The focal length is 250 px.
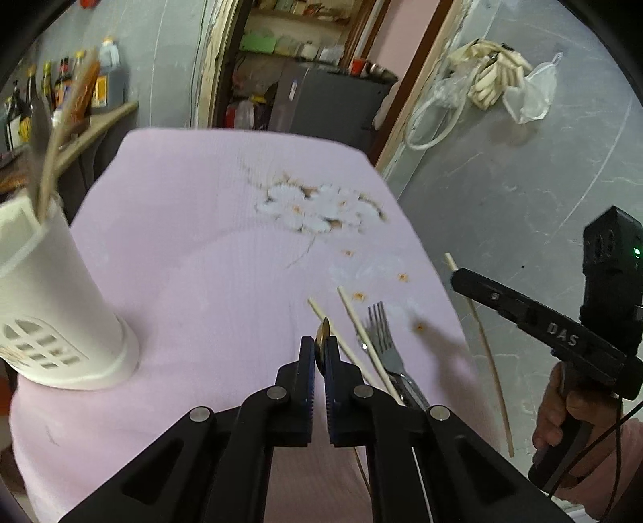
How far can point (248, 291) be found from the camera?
0.681 feet

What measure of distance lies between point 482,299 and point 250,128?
1712 millimetres

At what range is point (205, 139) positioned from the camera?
1.124 ft

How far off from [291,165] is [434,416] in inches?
15.31

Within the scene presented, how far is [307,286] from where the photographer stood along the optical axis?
0.228 meters

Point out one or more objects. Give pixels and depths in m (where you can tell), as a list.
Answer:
- steel fork (382,334): 0.220 m
- brass-coloured spoon (322,334)
- white utensil holder (48,313)
- pink flowered tablecloth (209,249): 0.222 m

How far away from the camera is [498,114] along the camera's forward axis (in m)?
0.478

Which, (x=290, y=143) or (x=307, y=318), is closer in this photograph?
(x=307, y=318)

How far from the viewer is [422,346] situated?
0.740ft

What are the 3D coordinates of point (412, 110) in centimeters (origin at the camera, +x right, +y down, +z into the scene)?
(34.4, -61.9, 69.7)

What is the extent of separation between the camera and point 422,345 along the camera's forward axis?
8.90 inches

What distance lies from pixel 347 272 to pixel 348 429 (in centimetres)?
19.3

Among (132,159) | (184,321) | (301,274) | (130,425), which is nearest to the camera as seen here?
(130,425)

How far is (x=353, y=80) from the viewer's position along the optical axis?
0.857 meters

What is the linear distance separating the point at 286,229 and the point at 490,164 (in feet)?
2.297

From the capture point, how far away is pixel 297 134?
1044mm

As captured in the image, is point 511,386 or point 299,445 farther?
point 511,386

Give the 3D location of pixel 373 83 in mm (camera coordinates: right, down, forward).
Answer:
(267, -942, 890)
